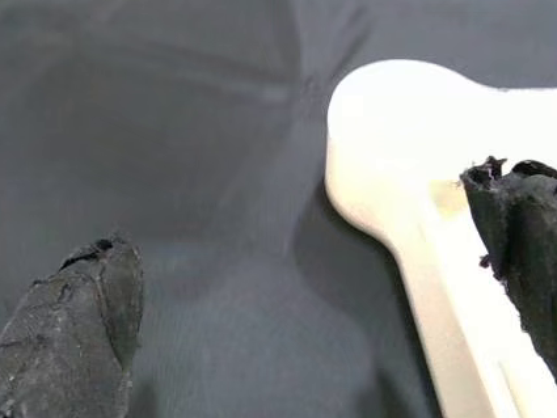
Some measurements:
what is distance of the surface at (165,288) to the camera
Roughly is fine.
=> 209mm
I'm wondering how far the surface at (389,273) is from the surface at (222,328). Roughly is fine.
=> 72mm
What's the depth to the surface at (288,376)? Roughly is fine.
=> 192mm
